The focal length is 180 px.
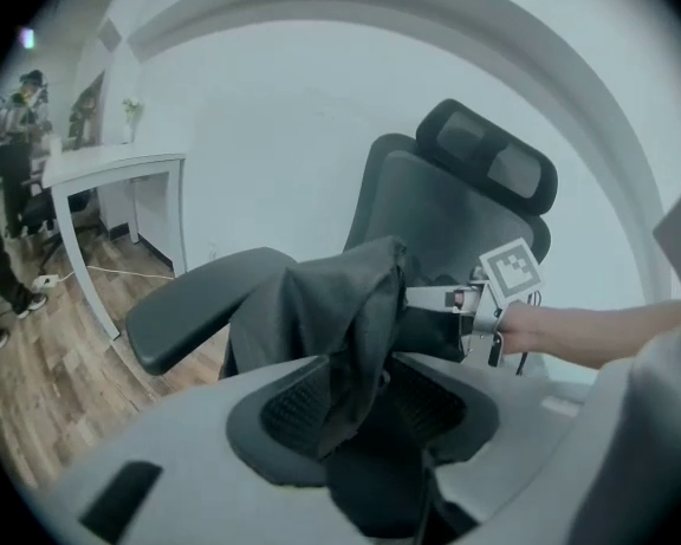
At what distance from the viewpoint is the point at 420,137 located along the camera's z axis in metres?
0.33

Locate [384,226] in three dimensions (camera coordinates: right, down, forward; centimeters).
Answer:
(11.4, -12.0, 44.2)

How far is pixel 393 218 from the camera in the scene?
0.43 meters

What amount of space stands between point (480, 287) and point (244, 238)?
77.0 centimetres

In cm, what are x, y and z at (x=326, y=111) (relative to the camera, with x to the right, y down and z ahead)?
(-4.7, -47.2, 41.9)

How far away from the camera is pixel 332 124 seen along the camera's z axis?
1.422 feet

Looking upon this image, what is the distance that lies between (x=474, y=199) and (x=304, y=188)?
49.8 cm

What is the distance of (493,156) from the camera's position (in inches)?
12.13

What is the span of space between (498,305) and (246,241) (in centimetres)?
78.8

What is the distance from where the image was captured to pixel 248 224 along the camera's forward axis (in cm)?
64.7

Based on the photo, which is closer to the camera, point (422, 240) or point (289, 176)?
point (422, 240)

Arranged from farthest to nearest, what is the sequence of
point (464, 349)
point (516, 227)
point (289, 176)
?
point (289, 176) > point (516, 227) > point (464, 349)

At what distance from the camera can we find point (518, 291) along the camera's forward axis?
0.15 metres

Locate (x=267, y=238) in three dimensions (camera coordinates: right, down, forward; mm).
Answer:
(-277, -130, 650)

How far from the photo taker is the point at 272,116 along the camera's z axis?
0.45 metres

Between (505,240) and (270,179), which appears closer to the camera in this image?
(505,240)

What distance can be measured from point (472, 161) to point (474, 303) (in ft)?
1.25

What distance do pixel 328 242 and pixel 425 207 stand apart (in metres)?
0.32

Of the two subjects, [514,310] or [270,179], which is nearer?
[514,310]

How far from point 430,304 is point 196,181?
970 mm

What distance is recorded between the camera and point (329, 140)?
457 mm

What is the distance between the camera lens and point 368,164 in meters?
0.40

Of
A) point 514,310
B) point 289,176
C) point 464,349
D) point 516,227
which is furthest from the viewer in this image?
point 289,176
